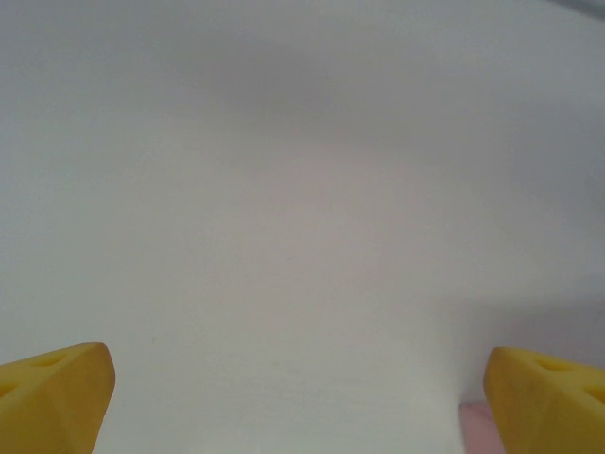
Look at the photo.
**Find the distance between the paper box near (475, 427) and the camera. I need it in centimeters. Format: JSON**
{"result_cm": 28.3}

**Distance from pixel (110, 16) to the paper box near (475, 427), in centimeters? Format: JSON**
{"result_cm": 41.4}

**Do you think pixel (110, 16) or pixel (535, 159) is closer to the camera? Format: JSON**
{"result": "pixel (110, 16)"}

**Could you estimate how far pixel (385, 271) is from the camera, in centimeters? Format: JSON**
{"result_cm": 29.2}

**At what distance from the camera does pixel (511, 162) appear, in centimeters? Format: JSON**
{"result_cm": 33.5}

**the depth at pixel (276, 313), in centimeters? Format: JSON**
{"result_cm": 26.9}

